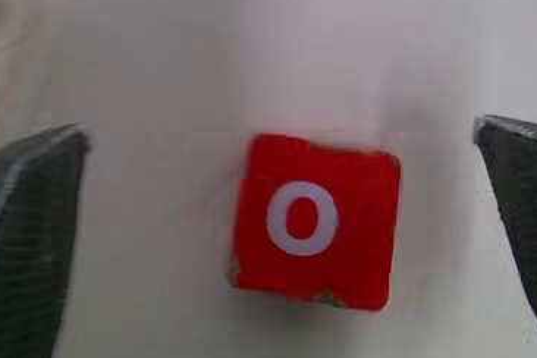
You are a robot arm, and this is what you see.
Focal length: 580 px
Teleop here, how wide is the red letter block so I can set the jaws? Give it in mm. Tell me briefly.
Maybe 30 mm.

